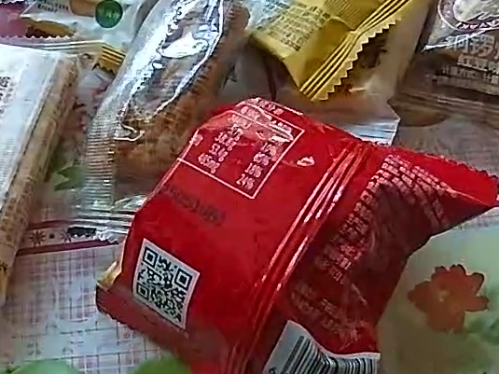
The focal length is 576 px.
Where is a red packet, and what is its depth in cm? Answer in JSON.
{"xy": [280, 266], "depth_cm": 11.6}
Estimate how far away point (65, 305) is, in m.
0.155
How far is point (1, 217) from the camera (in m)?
0.148
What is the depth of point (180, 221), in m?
0.127
